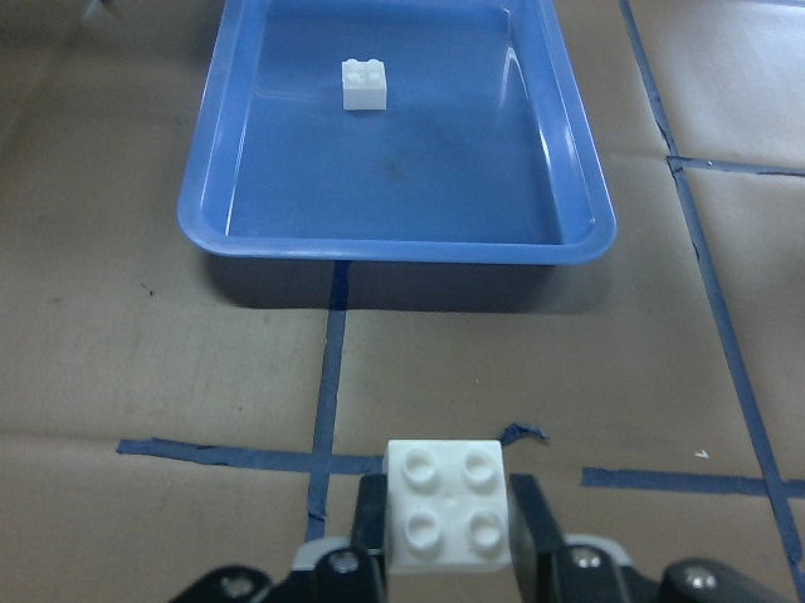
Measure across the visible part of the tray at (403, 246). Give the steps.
Physical span ≈ 26.5 cm
Edges: (195, 132), (590, 132)
Apparent span = 590 - 195 = 395 px
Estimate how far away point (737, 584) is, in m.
0.103
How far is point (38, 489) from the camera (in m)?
0.281
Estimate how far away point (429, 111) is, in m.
0.452
